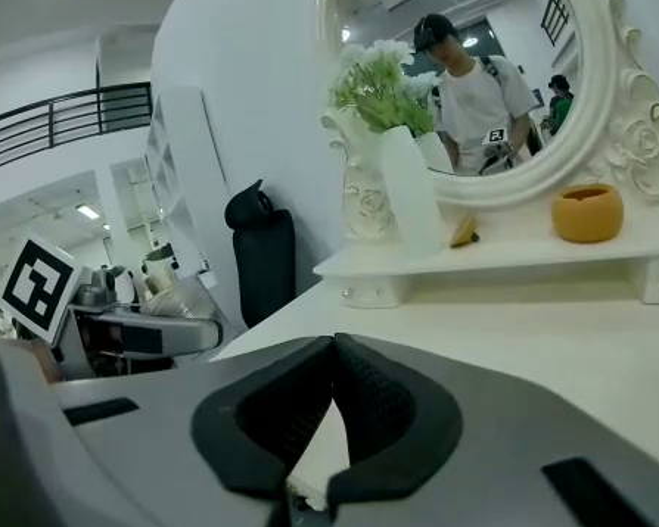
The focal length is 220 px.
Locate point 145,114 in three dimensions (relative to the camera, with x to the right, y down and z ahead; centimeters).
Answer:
(-283.3, -210.9, 232.2)

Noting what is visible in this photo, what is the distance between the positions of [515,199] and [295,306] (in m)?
0.509

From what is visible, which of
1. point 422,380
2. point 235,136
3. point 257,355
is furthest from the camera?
point 235,136

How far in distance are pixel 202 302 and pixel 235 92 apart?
1.041 metres

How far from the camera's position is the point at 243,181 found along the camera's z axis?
97.4cm

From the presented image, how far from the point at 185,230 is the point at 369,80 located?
1651mm

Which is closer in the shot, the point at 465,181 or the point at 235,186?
the point at 465,181

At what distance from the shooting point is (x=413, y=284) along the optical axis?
420 mm

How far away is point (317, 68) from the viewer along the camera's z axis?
381 mm

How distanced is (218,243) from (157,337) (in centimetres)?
107.9

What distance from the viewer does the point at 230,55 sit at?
70.5 cm

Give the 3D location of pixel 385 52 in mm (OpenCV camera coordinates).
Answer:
(81, -303, 229)

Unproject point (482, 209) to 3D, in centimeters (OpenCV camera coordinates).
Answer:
(24.9, -8.0, 30.9)

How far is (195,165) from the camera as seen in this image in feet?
3.347

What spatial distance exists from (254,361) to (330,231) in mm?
638

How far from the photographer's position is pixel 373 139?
1.253ft

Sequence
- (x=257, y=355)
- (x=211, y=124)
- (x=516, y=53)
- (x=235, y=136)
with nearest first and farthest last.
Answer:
(x=257, y=355) → (x=516, y=53) → (x=235, y=136) → (x=211, y=124)

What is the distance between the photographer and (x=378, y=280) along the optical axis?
0.392 m

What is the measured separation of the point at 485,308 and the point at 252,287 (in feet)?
2.760

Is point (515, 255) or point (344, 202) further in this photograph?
point (344, 202)

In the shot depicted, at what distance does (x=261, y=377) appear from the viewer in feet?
0.250

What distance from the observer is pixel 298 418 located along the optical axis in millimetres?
88

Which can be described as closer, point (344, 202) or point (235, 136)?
point (344, 202)
